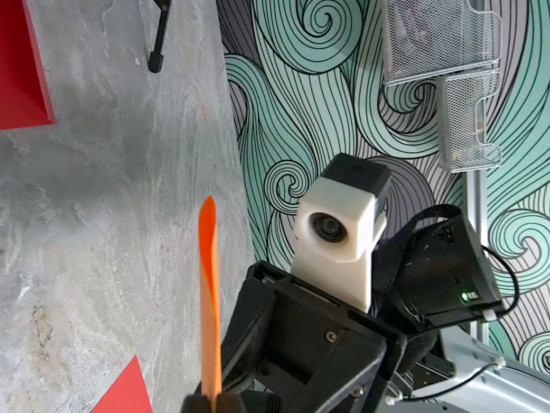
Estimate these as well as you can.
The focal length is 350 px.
**Camera-wise, the spot at (282, 130) or the spot at (90, 146), which is closer?**
the spot at (90, 146)

**Camera-wise, the spot at (315, 324) or the spot at (271, 38), which is closer?**
the spot at (315, 324)

**Camera-wise, the spot at (194, 153) or the spot at (475, 223), which is closer?**
the spot at (194, 153)

